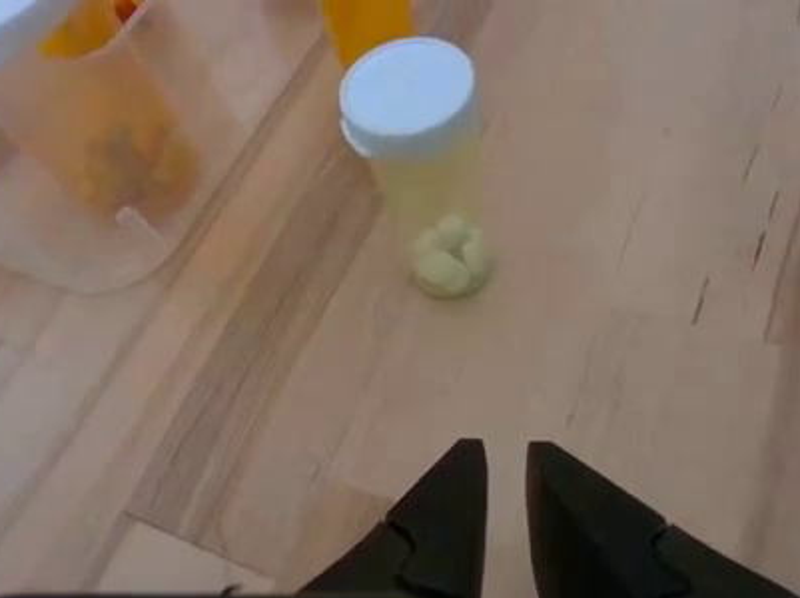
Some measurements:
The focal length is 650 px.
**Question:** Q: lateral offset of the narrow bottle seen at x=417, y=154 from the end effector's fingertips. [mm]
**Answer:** 17 millimetres left.

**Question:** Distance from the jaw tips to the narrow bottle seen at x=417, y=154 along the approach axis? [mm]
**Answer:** 31 millimetres.

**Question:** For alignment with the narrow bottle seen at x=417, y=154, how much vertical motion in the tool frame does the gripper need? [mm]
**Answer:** 51 millimetres up.

